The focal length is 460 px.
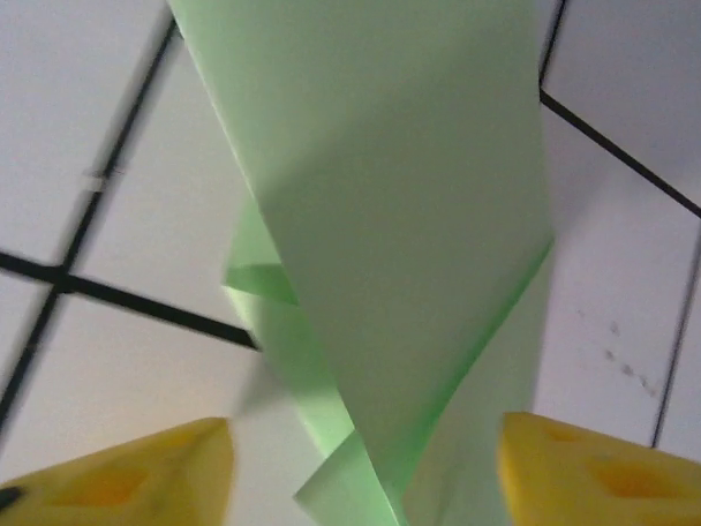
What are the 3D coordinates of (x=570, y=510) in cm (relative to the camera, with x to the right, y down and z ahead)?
(3.1, 3.5, 6.3)

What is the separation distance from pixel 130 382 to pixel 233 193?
0.155 feet

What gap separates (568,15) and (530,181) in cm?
6.0

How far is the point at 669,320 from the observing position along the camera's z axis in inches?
6.75

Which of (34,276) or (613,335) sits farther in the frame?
(613,335)

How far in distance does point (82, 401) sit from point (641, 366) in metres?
0.18

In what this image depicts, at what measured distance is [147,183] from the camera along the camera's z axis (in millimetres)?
99

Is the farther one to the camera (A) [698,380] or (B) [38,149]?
(A) [698,380]

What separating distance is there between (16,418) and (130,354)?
0.02 metres

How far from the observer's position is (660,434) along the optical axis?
169 millimetres

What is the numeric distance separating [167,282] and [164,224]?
0.042 ft

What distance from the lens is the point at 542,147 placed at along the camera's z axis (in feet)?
0.47

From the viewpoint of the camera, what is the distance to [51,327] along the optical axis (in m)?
0.09

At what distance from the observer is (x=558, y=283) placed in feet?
0.48

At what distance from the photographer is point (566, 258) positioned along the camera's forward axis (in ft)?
0.49

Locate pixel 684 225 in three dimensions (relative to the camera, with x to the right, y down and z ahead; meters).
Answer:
(0.131, -0.015, 0.176)

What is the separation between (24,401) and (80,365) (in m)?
0.01

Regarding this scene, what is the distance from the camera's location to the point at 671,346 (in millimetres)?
172

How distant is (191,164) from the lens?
10.3cm

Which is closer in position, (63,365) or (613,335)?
(63,365)

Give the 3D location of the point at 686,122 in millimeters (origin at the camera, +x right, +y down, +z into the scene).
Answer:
(131, -55, 176)
